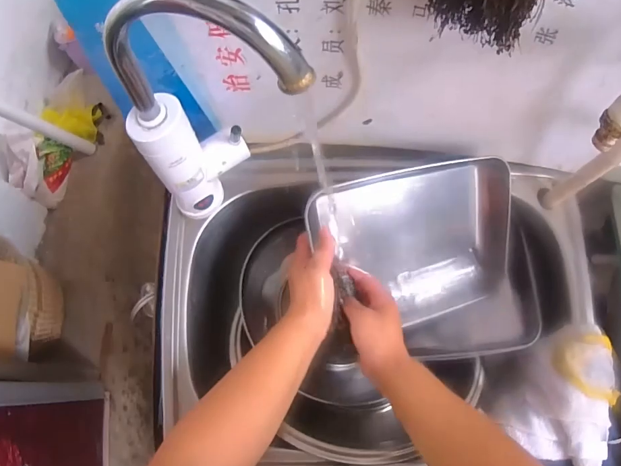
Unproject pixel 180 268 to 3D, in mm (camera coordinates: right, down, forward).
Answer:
(-153, 39, 473)

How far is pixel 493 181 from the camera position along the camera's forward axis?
1.585 ft

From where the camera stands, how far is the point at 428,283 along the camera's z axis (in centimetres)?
52.6

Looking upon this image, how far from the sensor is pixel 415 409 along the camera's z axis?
34.6cm

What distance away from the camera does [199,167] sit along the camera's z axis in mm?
401

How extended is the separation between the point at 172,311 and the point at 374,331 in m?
0.229

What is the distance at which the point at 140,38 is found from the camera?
0.342 m

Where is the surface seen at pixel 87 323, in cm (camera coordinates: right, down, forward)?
(-79.5, 29.5, 129.6)

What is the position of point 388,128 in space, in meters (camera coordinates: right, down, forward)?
(0.088, -0.122, 0.463)

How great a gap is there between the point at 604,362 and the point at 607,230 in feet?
0.767

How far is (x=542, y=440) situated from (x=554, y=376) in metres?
0.080

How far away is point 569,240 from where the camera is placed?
0.465 m

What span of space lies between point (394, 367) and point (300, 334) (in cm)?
9.9

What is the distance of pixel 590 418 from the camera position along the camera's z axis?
1.210 ft

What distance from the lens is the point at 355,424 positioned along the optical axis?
0.562 m

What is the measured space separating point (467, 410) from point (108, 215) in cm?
141.9

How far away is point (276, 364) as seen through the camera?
0.377 meters
